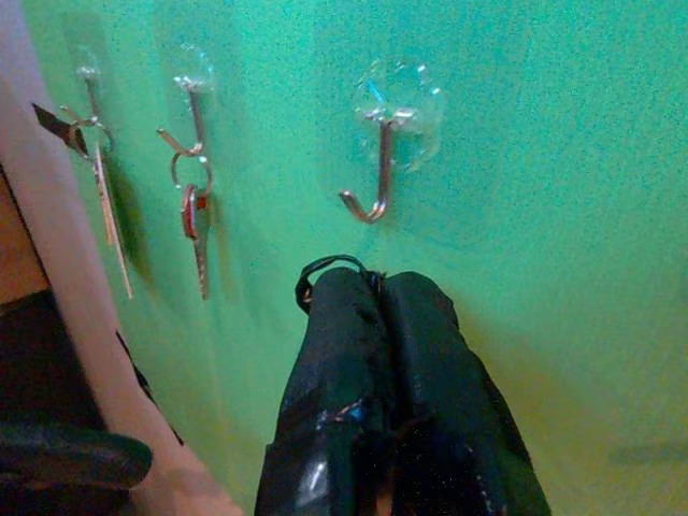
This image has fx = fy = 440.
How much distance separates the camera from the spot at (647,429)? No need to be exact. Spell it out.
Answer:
Nine centimetres
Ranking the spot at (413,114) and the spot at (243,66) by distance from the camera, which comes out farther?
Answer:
The spot at (243,66)
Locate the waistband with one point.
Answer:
Not in the image
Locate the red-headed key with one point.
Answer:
(197,216)
